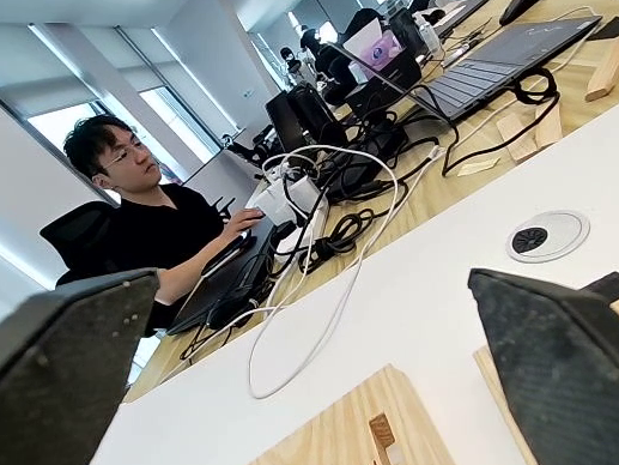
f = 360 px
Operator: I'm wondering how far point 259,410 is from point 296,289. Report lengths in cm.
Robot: 20.0cm
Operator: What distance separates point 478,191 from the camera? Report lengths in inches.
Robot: 15.6in
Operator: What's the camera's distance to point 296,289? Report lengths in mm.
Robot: 529mm
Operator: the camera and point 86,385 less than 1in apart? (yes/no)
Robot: No
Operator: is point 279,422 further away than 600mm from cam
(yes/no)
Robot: No
